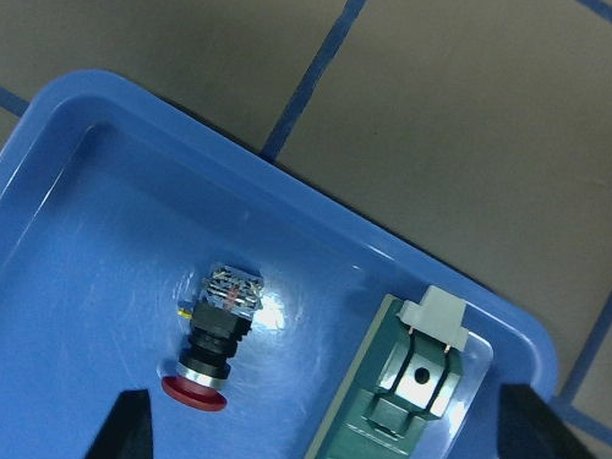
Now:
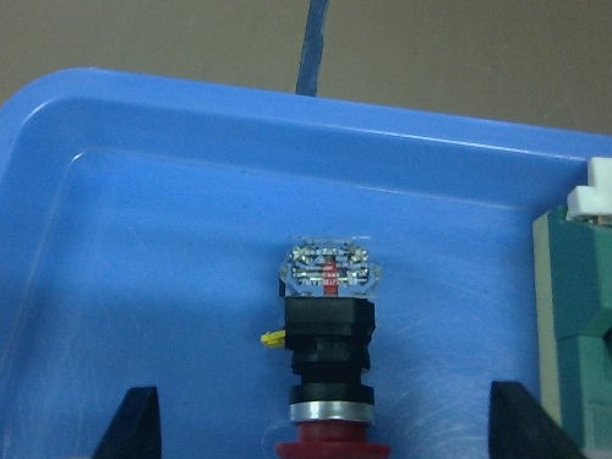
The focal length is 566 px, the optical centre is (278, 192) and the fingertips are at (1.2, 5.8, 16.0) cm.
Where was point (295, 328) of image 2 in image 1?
[196, 322]
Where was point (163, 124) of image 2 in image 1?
[164, 137]
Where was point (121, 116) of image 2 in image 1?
[133, 120]
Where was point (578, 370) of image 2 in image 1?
[351, 403]
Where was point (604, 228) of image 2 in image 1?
[407, 337]
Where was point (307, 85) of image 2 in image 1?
[283, 127]
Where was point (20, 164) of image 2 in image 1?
[49, 134]
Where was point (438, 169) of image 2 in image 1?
[342, 240]
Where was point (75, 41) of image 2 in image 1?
[115, 19]
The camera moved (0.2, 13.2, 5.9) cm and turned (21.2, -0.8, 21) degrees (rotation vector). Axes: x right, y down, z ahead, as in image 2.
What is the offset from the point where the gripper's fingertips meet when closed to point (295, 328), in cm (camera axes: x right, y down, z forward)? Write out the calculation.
Same point in image 1: (196, 322)
Lens distortion: small
Without the rotation = (196, 322) rotated by (-21.2, 0.8, -21) degrees = (294, 595)
Parallax in y = 595 - 328 = 267 px
Pixels from centre = 595 - 192 = 403 px
Depth = (focal length * move down - pixels from centre * move ahead) / parallax = (566 * 13.2 - 403 * 5.9) / 267 = (7471.2 - 2377.7) / 267 = 5093.5 / 267 = 19.1 cm
Right of the camera = (x - centre x) * depth / focal length = (295 - 278) * 19.1 / 566 = 0.6 cm
Down from the camera = (y - centre y) * depth / focal length = (328 - 192) * 19.1 / 566 = 4.6 cm
Offset = (right, down, depth) - fingertips = (0.6, 4.6, 19.1) - (1.2, 5.8, 16.0) = (-0.6, -1.2, 3.1) cm
Between the fingers? no
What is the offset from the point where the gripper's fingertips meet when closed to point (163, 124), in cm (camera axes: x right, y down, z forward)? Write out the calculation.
Same point in image 1: (164, 137)
Lens distortion: small
Without the rotation = (164, 137) rotated by (-21.2, 0.8, -21) degrees = (194, 392)
Parallax in y = 392 - 124 = 268 px
Pixels from centre = 392 - 192 = 200 px
Depth = (focal length * move down - pixels from centre * move ahead) / parallax = (566 * 13.2 - 200 * 5.9) / 268 = (7471.2 - 1180) / 268 = 6291.2 / 268 = 23.5 cm
Right of the camera = (x - centre x) * depth / focal length = (163 - 278) * 23.5 / 566 = -4.8 cm
Down from the camera = (y - centre y) * depth / focal length = (124 - 192) * 23.5 / 566 = -2.8 cm
Offset = (right, down, depth) - fingertips = (-4.8, -2.8, 23.5) - (1.2, 5.8, 16.0) = (-6.0, -8.6, 7.5) cm
Between the fingers? no
